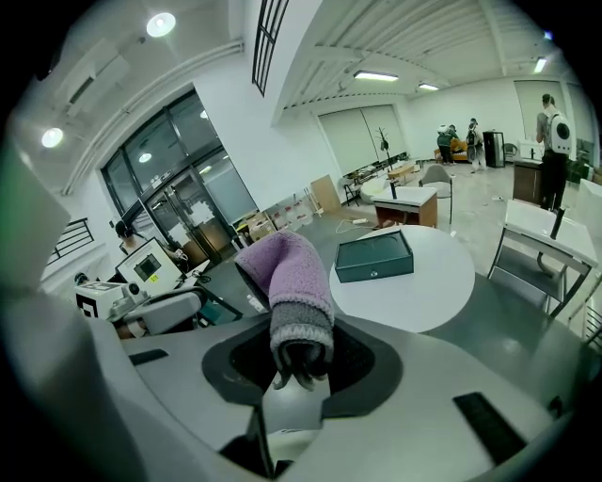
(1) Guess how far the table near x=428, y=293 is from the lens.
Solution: 28.4 cm.
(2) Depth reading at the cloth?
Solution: 9.0 cm.
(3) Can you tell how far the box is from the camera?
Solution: 40.0 cm.
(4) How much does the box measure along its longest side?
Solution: 23.1 cm.
